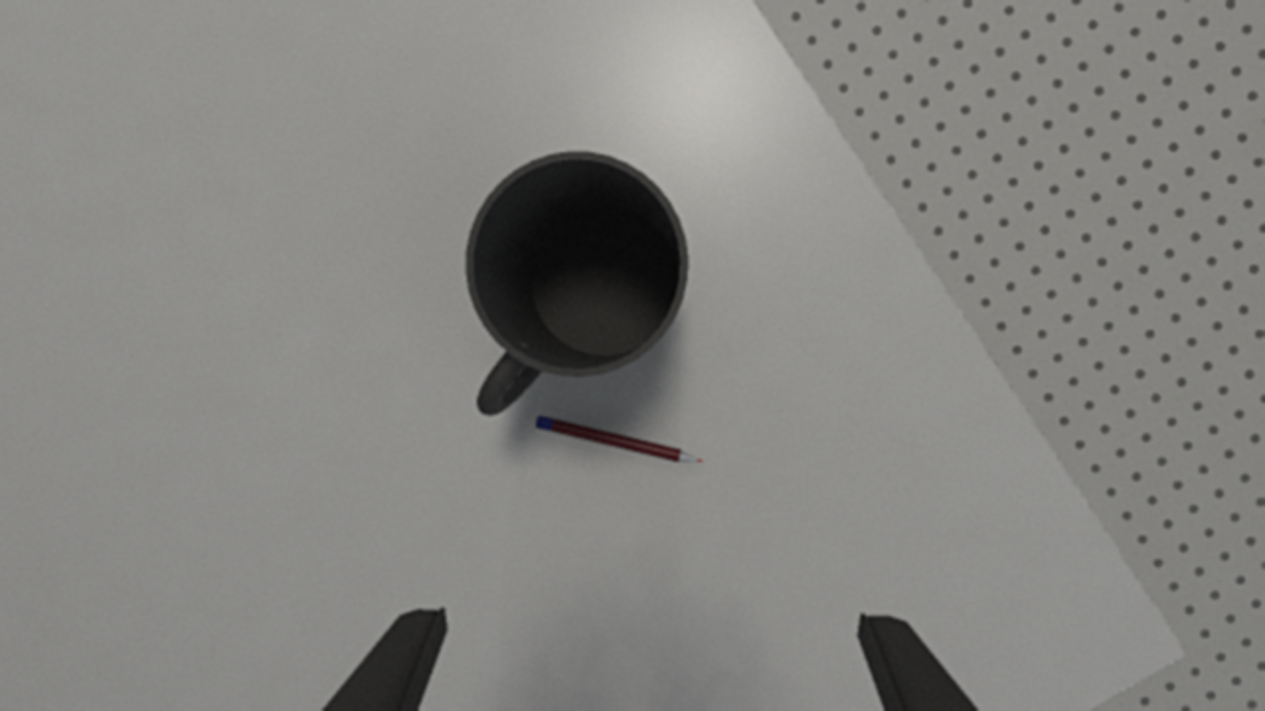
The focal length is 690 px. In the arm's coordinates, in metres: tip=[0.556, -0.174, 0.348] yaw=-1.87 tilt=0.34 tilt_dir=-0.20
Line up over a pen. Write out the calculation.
Pen: pixel (613, 439)
Where the gripper would land: (667, 409)
Offset right in the image ≈ -0.028 m
Offset up in the image ≈ -0.015 m
Image right, in the arm's axes = (cos(yaw), sin(yaw)) = (cos(-1.87), sin(-1.87)) = (-0.295, -0.956)
Image up, in the arm's axes = (-sin(yaw), cos(yaw)) = (0.956, -0.295)
Move = offset right × image right + offset up × image up = -0.028 × (-0.295, -0.956) + (-0.015) × (0.956, -0.295) = (-0.006, 0.031) m
Target = tip + move = (0.556, -0.174) + (-0.006, 0.031) = (0.550, -0.143) m
Length of the move = √((-0.006)² + 0.031²) = 0.032 m
Lined up to begin with (within 0.02 m)? 0.032 ≥ 0.02, so no
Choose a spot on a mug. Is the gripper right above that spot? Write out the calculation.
Mug: pixel (572, 271)
Where the gripper would land: (667, 409)
Offset right in the image ≈ -0.051 m
Offset up in the image ≈ 0.073 m
Image right, in the arm's axes = (cos(yaw), sin(yaw)) = (cos(-1.87), sin(-1.87)) = (-0.295, -0.956)
Image up, in the arm's axes = (-sin(yaw), cos(yaw)) = (0.956, -0.295)
Move = offset right × image right + offset up × image up = -0.051 × (-0.295, -0.956) + 0.073 × (0.956, -0.295) = (0.085, 0.027) m
Target = tip + move = (0.556, -0.174) + (0.085, 0.027) = (0.641, -0.147) m
Length of the move = √(0.085² + 0.027²) = 0.089 m
Lined up (within 0.02 m)? 0.089 ≥ 0.02, so no
